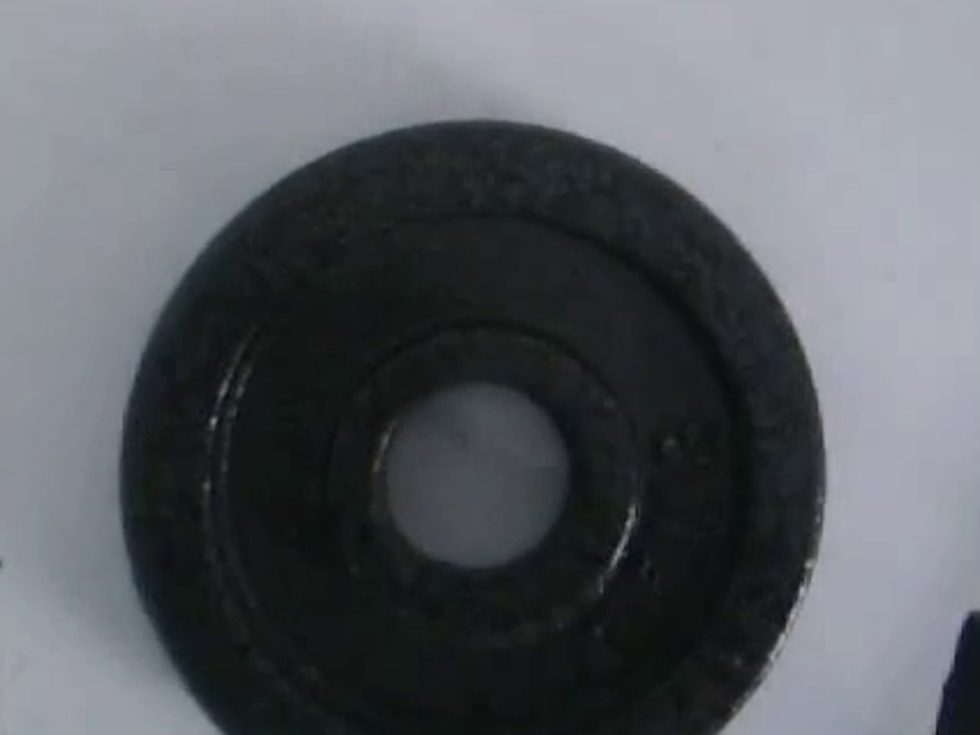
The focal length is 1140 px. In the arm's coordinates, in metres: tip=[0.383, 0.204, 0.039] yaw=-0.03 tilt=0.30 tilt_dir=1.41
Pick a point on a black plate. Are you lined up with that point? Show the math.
Black plate: pixel (472, 472)
Spot straight below the gripper: (469, 604)
Offset right in the picture ≈ 0.000 m
Offset up in the picture ≈ 0.017 m
Picture right, in the arm's axes = (cos(yaw), sin(yaw)) = (cos(-0.03), sin(-0.03)) = (1.000, -0.030)
Picture up, in the arm's axes = (-sin(yaw), cos(yaw)) = (0.030, 1.000)
Move = offset right × picture right + offset up × picture up = 0.000 × (1.000, -0.030) + 0.017 × (0.030, 1.000) = (0.001, 0.017) m
Goal = tip + move = (0.383, 0.204) + (0.001, 0.017) = (0.384, 0.221) m
Distance to move = √(0.001² + 0.017²) = 0.017 m
Lined up (within 0.02 m)? 0.017 < 0.02, so yes
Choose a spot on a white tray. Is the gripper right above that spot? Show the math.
White tray: pixel (31, 84)
Spot straight below the gripper: (469, 604)
Offset right in the picture ≈ -0.061 m
Offset up in the picture ≈ 0.069 m
Picture right, in the arm's axes = (cos(yaw), sin(yaw)) = (cos(-0.03), sin(-0.03)) = (1.000, -0.030)
Picture up, in the arm's axes = (-sin(yaw), cos(yaw)) = (0.030, 1.000)
Move = offset right × picture right + offset up × picture up = -0.061 × (1.000, -0.030) + 0.069 × (0.030, 1.000) = (-0.059, 0.071) m
Goal = tip + move = (0.383, 0.204) + (-0.059, 0.071) = (0.324, 0.275) m
Distance to move = √((-0.059)² + 0.071²) = 0.092 m
Lined up (within 0.02 m)? 0.092 ≥ 0.02, so no
